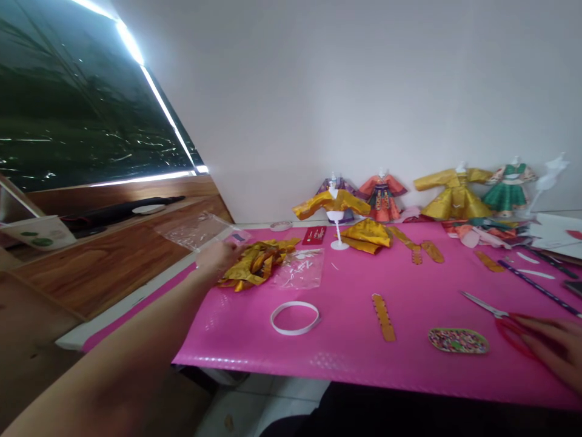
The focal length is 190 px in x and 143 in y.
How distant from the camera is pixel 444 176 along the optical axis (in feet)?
1.73

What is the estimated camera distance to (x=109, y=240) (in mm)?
560

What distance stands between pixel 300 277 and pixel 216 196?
2.032 feet

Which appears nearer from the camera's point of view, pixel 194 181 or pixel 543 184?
pixel 543 184

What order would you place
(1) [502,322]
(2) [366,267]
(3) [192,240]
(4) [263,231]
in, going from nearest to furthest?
(1) [502,322] → (2) [366,267] → (3) [192,240] → (4) [263,231]

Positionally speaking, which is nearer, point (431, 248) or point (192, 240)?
point (431, 248)

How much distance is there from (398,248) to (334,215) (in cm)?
22.7

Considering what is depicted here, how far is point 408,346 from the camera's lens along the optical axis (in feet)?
0.83

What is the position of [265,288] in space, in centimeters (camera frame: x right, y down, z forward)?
(-5.7, 21.8, 45.7)

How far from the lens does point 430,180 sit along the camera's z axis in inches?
22.28

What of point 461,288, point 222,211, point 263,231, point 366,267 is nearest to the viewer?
point 461,288

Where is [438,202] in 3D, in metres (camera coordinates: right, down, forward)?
(0.487, -0.069, 0.554)

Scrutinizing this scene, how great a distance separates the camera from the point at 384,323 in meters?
0.30

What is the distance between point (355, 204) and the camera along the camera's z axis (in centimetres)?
48.8

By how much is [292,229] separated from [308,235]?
4.67 inches

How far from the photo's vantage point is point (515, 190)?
478 millimetres

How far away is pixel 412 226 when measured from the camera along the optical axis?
0.60 m

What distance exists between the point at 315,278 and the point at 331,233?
0.898 ft

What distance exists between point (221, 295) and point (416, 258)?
491 mm

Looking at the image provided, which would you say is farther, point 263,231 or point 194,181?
point 194,181

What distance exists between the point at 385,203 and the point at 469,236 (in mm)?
277

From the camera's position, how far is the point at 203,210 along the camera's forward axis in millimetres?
803

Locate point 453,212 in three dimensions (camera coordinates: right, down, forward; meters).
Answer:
(0.588, -0.027, 0.598)
